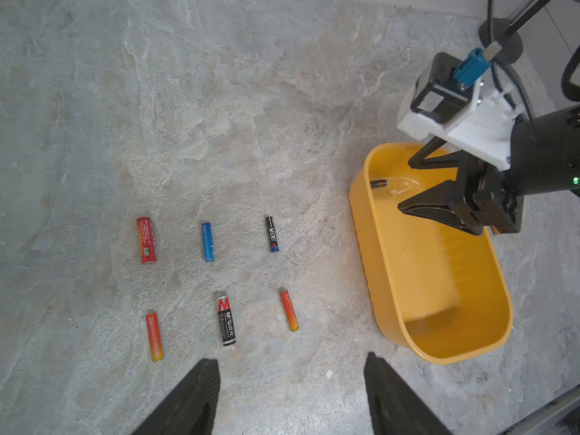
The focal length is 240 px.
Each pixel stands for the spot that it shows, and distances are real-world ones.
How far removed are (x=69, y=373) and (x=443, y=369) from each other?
40.9cm

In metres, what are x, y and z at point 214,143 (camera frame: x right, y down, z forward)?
(-0.096, -0.089, 0.319)

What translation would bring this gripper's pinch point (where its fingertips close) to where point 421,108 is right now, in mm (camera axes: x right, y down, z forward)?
(104, -135, 102)

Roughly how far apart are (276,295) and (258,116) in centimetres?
22.9

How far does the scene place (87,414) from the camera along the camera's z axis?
0.212 metres

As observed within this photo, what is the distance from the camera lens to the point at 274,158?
0.335m

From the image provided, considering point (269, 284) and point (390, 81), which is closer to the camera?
point (269, 284)

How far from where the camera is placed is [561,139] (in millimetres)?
176

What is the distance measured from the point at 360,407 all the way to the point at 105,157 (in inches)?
15.34

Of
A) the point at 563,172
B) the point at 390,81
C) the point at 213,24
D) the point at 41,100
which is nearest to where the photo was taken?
the point at 563,172

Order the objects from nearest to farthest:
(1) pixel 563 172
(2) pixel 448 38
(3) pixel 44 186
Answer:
(1) pixel 563 172
(3) pixel 44 186
(2) pixel 448 38

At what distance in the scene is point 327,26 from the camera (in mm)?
432

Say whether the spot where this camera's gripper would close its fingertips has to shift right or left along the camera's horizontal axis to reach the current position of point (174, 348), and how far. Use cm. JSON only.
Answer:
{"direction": "left", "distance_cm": 11.7}

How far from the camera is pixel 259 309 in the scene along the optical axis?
10.74 inches

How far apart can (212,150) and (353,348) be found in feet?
0.944

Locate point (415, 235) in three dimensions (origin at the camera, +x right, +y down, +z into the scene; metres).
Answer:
(0.184, 0.026, 0.351)

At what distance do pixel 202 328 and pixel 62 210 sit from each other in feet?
0.601

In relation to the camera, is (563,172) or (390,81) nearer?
(563,172)

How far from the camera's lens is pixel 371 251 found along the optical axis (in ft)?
0.940

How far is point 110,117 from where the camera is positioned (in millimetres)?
294

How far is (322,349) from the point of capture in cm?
27.6

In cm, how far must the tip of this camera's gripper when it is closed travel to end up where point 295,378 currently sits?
20.0

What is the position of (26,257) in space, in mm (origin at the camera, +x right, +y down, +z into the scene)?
(-250, 36, 236)

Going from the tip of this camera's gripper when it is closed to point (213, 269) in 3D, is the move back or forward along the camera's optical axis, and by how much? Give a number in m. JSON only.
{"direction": "forward", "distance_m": 0.180}

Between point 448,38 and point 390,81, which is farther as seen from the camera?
point 448,38

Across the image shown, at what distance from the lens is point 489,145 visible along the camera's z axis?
195 millimetres

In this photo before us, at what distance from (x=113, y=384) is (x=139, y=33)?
1.281 ft
